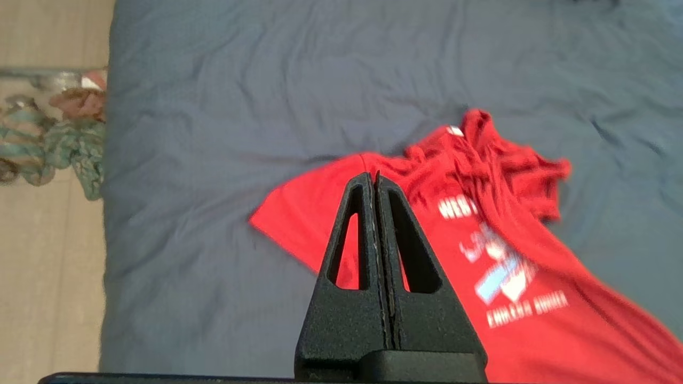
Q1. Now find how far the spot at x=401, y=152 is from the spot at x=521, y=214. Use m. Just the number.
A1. 0.190

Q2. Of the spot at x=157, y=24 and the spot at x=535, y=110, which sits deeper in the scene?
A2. spot at x=535, y=110

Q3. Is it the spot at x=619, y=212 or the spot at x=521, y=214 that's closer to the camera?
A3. spot at x=521, y=214

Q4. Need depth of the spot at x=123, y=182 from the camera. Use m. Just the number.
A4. 0.415

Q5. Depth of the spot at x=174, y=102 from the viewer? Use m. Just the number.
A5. 0.452

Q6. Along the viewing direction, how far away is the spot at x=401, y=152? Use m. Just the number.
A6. 0.497

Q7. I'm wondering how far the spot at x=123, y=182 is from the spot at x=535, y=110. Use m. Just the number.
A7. 0.653

